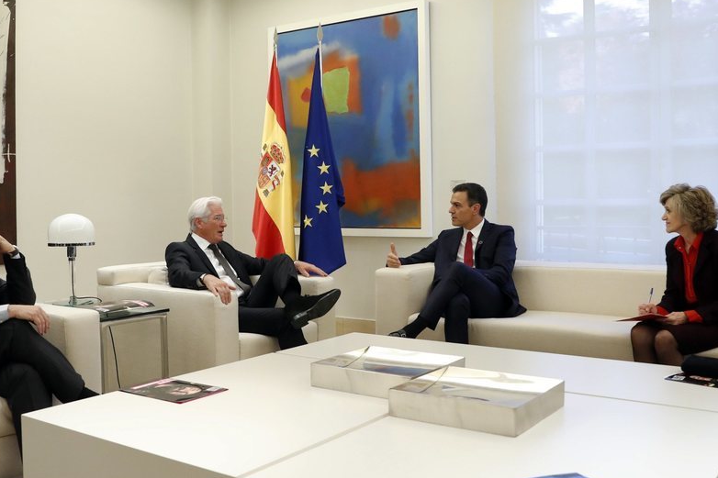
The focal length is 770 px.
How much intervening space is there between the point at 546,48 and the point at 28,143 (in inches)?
147

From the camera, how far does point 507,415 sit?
77.7 inches

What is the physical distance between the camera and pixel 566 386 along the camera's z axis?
2.54 meters

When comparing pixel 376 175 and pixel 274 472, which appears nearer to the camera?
pixel 274 472

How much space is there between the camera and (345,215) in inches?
248

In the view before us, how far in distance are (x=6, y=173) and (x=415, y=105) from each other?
3.01 metres

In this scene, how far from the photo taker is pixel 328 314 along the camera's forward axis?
15.2 feet

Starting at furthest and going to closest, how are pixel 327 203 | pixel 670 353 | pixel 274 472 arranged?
pixel 327 203
pixel 670 353
pixel 274 472

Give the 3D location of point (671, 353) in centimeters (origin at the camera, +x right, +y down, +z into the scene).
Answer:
(151, 56, 377)

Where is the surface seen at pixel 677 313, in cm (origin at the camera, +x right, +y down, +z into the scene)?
(157, 37, 385)

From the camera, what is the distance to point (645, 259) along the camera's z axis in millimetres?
5063

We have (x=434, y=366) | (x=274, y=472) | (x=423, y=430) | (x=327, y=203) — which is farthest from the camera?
(x=327, y=203)

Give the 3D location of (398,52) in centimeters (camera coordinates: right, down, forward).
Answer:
(31, -143, 599)

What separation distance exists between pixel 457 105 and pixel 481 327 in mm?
2009

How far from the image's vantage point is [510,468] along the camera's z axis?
5.64 ft

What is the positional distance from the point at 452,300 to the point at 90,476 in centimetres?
285

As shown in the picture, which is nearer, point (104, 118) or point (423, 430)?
point (423, 430)

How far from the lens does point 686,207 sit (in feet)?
12.9

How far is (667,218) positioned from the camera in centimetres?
402

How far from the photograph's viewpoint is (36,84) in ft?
18.4

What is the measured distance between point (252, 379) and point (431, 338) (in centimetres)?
217

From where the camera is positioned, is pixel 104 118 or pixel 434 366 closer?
pixel 434 366

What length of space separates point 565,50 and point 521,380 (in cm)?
354
